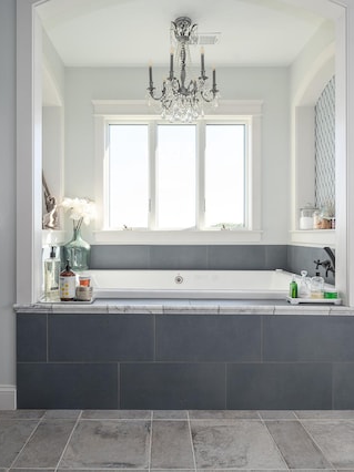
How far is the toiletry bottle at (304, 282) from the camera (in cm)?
255.9
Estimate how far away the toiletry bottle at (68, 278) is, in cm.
253.1
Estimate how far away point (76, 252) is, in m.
3.730
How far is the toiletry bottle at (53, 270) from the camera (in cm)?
275.4
